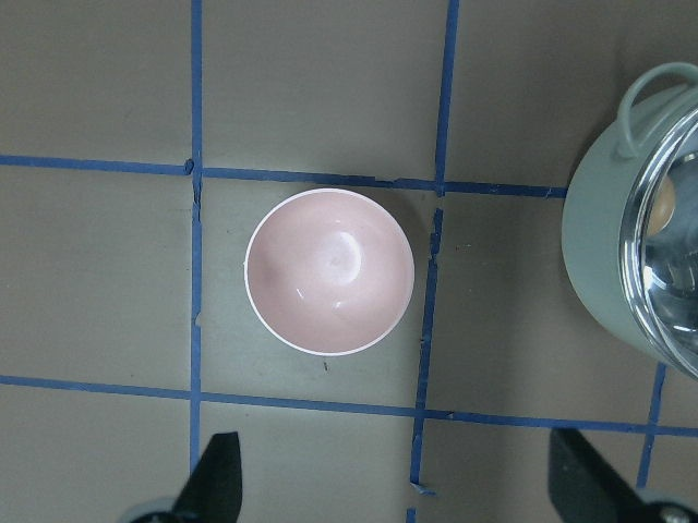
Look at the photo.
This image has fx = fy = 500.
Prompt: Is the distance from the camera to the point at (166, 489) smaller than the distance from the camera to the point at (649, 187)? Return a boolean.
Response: false

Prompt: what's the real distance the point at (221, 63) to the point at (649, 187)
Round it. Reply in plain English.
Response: It comes to 38 cm.

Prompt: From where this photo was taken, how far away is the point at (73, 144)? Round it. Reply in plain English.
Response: Approximately 50 cm.

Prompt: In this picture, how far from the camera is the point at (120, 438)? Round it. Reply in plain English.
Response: It's 55 cm away.

